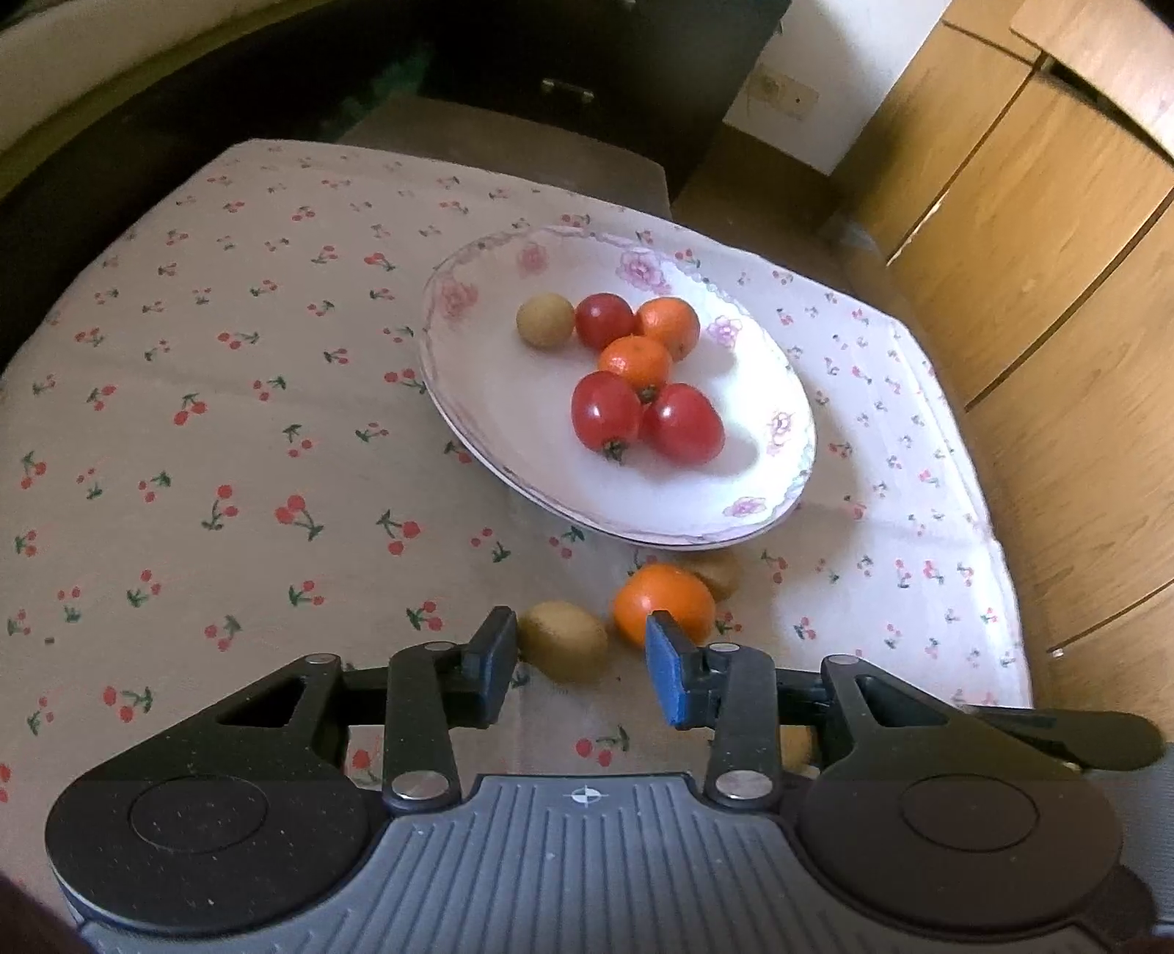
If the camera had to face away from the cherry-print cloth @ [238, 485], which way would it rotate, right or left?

right

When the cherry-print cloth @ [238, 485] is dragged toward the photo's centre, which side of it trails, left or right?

left

